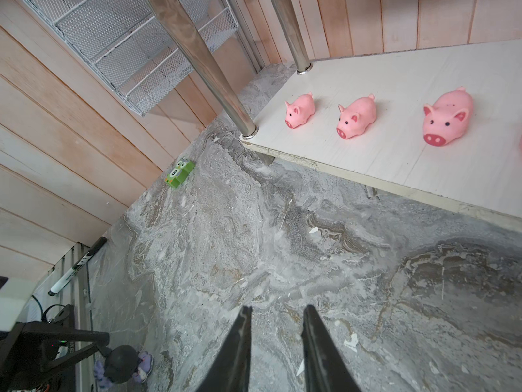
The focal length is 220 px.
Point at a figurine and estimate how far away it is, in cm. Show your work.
Location: (447, 116)
Endpoints: (437, 99), (458, 137)
Size in pixels = sqrt((458 - 437)^2 + (137 - 99)^2) = 43 px
True size: about 3.6 cm
Distance from the camera = focal length * true size / size in pixels = 220 * 3.6 / 43 = 18.4 cm
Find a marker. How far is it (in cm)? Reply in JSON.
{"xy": [67, 278], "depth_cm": 49.6}
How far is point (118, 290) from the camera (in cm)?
40.0
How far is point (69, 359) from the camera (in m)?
0.254
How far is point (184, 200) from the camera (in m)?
0.471
